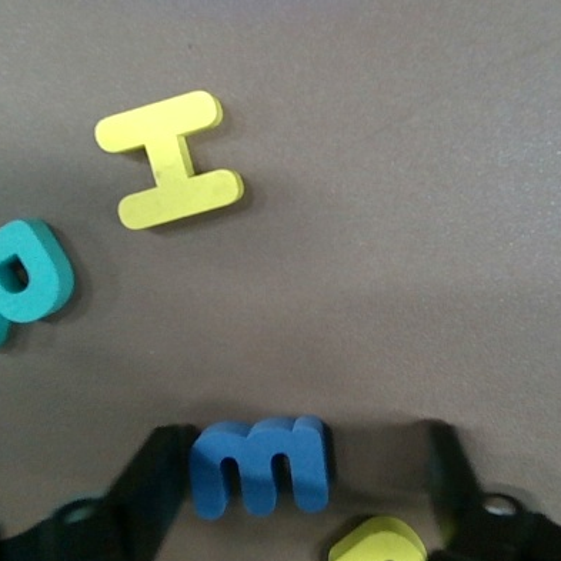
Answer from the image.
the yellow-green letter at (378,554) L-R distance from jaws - 2.1 centimetres to the right
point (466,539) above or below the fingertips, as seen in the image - below
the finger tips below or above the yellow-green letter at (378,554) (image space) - above
